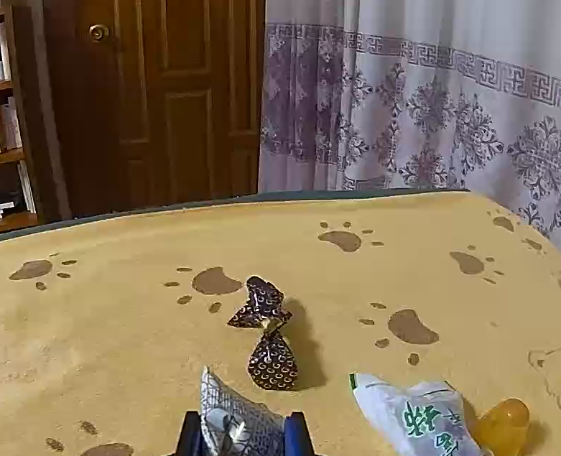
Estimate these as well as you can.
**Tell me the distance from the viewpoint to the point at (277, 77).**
It's roughly 140.0 centimeters from the lens.

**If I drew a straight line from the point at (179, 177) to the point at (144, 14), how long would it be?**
It's about 67.2 centimeters.

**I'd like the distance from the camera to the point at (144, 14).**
Depth: 143.5 centimeters.

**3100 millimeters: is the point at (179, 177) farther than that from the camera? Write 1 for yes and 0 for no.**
0

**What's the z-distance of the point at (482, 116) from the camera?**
Maybe 68.1 centimeters.

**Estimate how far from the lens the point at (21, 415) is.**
I'd estimate 22.4 centimeters.

